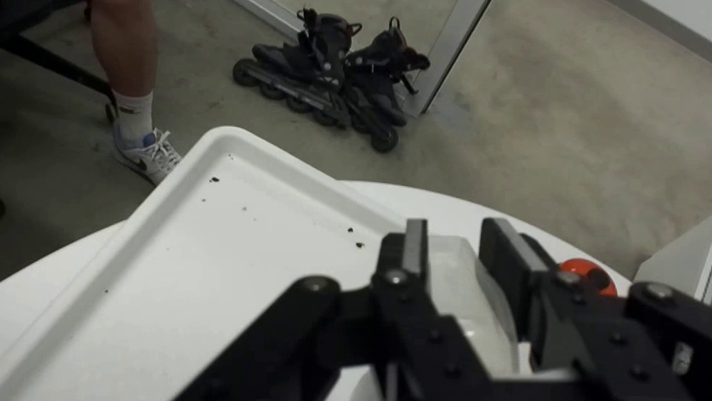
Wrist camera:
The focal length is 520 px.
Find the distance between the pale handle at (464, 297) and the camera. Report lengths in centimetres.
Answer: Roughly 15.0 centimetres from the viewpoint.
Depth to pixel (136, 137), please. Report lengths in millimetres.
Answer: Close to 1278 millimetres.
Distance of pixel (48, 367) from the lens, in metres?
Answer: Looks like 0.359 metres.
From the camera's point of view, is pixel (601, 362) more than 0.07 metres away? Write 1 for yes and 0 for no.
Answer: 1
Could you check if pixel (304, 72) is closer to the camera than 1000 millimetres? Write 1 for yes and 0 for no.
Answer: 0
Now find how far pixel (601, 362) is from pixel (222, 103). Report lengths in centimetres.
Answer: I'd say 157.0 centimetres.
